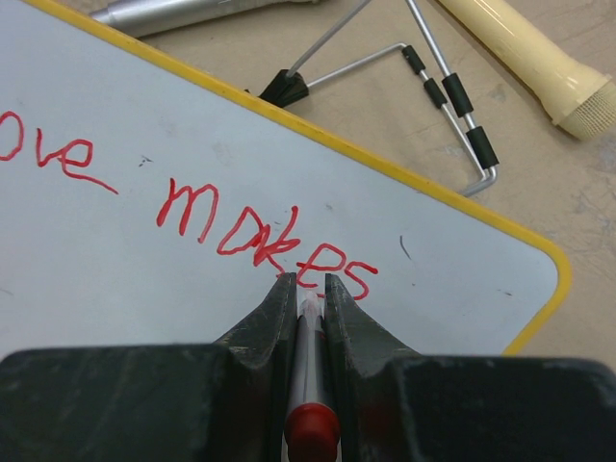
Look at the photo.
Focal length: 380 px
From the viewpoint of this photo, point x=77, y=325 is 8.8 inches away.
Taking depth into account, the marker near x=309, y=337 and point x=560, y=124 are 12.6 inches apart.
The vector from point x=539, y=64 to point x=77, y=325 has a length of 15.4 inches.
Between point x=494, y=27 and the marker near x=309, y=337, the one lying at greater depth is point x=494, y=27.
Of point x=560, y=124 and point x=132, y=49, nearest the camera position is point x=132, y=49.
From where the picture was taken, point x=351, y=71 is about 13.6 inches away.
